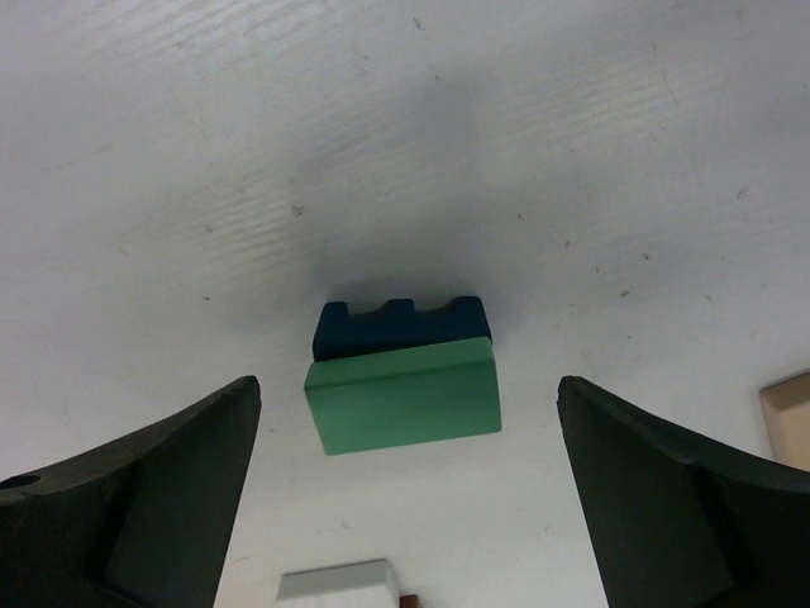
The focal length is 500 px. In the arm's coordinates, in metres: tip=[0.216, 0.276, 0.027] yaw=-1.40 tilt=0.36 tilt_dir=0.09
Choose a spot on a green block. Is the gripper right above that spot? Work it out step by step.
Green block: at (425, 393)
Going straight down, the gripper lands at: (410, 366)
Gap right in the picture ≈ 0.005 m
Gap up in the picture ≈ -0.008 m
Picture right, in the arm's axes = (cos(yaw), sin(yaw)) = (cos(-1.40), sin(-1.40)) = (0.170, -0.985)
Picture up, in the arm's axes = (-sin(yaw), cos(yaw)) = (0.985, 0.170)
Move = gap right * picture right + gap up * picture up = 0.005 * (0.170, -0.985) + (-0.008) * (0.985, 0.170) = (-0.007, -0.006) m
Target = tip + move = (0.216, 0.276) + (-0.007, -0.006) = (0.209, 0.270) m
Length of the move = sqrt((-0.007)^2 + (-0.006)^2) = 0.009 m
Lined up (within 0.02 m)? 0.009 < 0.02, so yes
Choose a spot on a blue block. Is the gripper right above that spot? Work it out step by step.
Blue block: at (395, 326)
Going straight down, the gripper lands at: (410, 366)
Gap right in the picture ≈ -0.004 m
Gap up in the picture ≈ 0.002 m
Picture right, in the arm's axes = (cos(yaw), sin(yaw)) = (cos(-1.40), sin(-1.40)) = (0.170, -0.985)
Picture up, in the arm's axes = (-sin(yaw), cos(yaw)) = (0.985, 0.170)
Move = gap right * picture right + gap up * picture up = -0.004 * (0.170, -0.985) + 0.002 * (0.985, 0.170) = (0.001, 0.004) m
Target = tip + move = (0.216, 0.276) + (0.001, 0.004) = (0.217, 0.280) m
Length of the move = sqrt(0.001^2 + 0.004^2) = 0.004 m
Lined up (within 0.02 m)? 0.004 < 0.02, so yes
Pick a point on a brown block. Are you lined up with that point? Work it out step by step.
Brown block: at (786, 399)
Going straight down, the gripper lands at: (410, 366)
Gap right in the picture ≈ 0.159 m
Gap up in the picture ≈ -0.046 m
Picture right, in the arm's axes = (cos(yaw), sin(yaw)) = (cos(-1.40), sin(-1.40)) = (0.170, -0.985)
Picture up, in the arm's axes = (-sin(yaw), cos(yaw)) = (0.985, 0.170)
Move = gap right * picture right + gap up * picture up = 0.159 * (0.170, -0.985) + (-0.046) * (0.985, 0.170) = (-0.018, -0.164) m
Target = tip + move = (0.216, 0.276) + (-0.018, -0.164) = (0.198, 0.112) m
Length of the move = sqrt((-0.018)^2 + (-0.164)^2) = 0.165 m
Lined up (within 0.02 m)? 0.165 >= 0.02, so no
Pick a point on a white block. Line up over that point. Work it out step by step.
White block: at (358, 585)
Going straight down, the gripper lands at: (410, 366)
Gap right in the picture ≈ -0.026 m
Gap up in the picture ≈ -0.156 m
Picture right, in the arm's axes = (cos(yaw), sin(yaw)) = (cos(-1.40), sin(-1.40)) = (0.170, -0.985)
Picture up, in the arm's axes = (-sin(yaw), cos(yaw)) = (0.985, 0.170)
Move = gap right * picture right + gap up * picture up = -0.026 * (0.170, -0.985) + (-0.156) * (0.985, 0.170) = (-0.158, -0.001) m
Target = tip + move = (0.216, 0.276) + (-0.158, -0.001) = (0.058, 0.275) m
Length of the move = sqrt((-0.158)^2 + (-0.001)^2) = 0.158 m
Lined up to begin with (within 0.02 m)? 0.158 >= 0.02, so no
